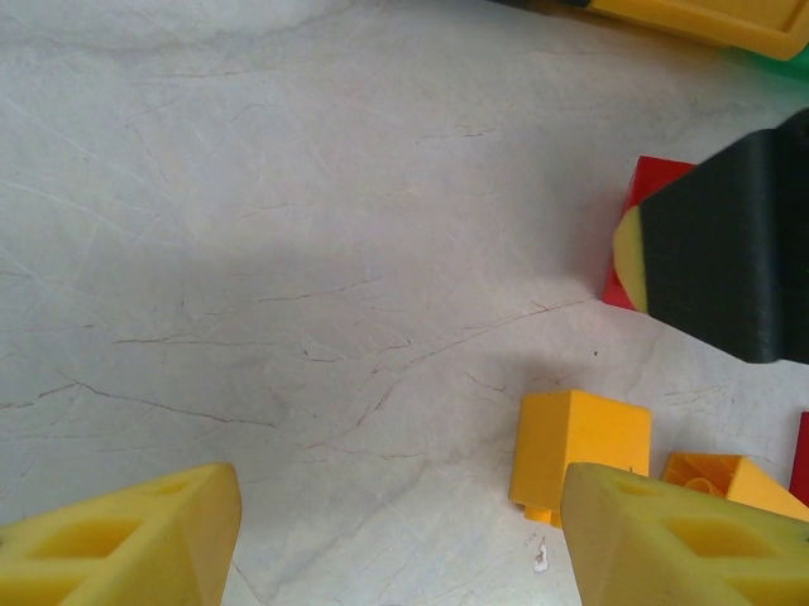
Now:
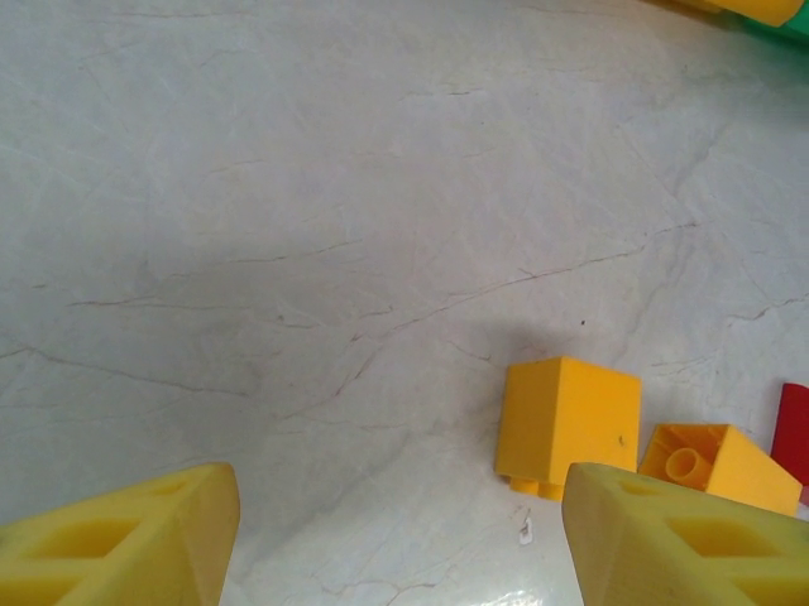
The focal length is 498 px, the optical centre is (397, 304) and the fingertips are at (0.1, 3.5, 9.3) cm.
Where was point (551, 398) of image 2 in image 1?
[562, 430]
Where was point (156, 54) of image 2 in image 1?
[192, 111]
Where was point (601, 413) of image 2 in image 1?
[610, 444]
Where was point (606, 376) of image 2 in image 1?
[616, 407]
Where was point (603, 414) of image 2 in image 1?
[613, 446]
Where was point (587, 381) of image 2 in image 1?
[597, 412]
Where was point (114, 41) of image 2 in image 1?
[156, 100]
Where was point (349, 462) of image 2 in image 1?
[369, 490]
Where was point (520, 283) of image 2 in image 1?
[533, 316]
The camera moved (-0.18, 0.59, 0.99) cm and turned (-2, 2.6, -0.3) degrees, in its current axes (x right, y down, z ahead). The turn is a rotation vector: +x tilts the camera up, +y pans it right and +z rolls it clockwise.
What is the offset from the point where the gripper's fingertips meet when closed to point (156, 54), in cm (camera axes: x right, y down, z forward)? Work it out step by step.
Match in image 1: (192, 111)
Lens distortion: small
With the camera's turn undone = (192, 111) rotated by (2, -2.6, 0.3) degrees = (163, 85)
Parallax in y = 85 − 54 = 31 px
Pixels from centre = 85 − 304 = -219 px
Depth = (focal length × move down − pixels from centre × move ahead) / parallax = (498 × 0.59 − (-219) × 0.99) / 31 = (293.82 − (-216.81)) / 31 = 510.63 / 31 = 16.5 cm
Right of the camera ≈ -8.1 cm
Down from the camera ≈ -8.4 cm
From the fingertips = (right, down, depth) − fingertips = (-8.1, -8.4, 16.5) − (0.1, 3.5, 9.3) = (-8.2, -11.9, 7.2) cm
Would the fingertips close on that exact spot? no
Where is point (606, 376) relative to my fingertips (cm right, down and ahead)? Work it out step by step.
Match in image 1: (616, 407)
Lens distortion: small
With the camera's turn undone = (616, 407) rotated by (2, -2.6, 0.3) degrees = (588, 388)
Parallax in x = 588 − 606 = -18 px
Pixels from centre = 588 − 397 = 191 px
Depth = (focal length × move right − pixels from centre × move ahead) / parallax = (498 × (-0.18) − 191 × 0.99) / (-18) = (-89.64 − 189.09) / (-18) = -278.73 / (-18) = 15.5 cm
Right of the camera = (x − centre x) × depth / focal length = (606 − 397) × 15.5 / 498 = 6.5 cm
Down from the camera = (y − centre y) × depth / focal length = (376 − 304) × 15.5 / 498 = 2.2 cm
From the fingertips = (right, down, depth) − fingertips = (6.5, 2.2, 15.5) − (0.1, 3.5, 9.3) = (6.4, -1.3, 6.2) cm
Would the fingertips close on that exact spot? no
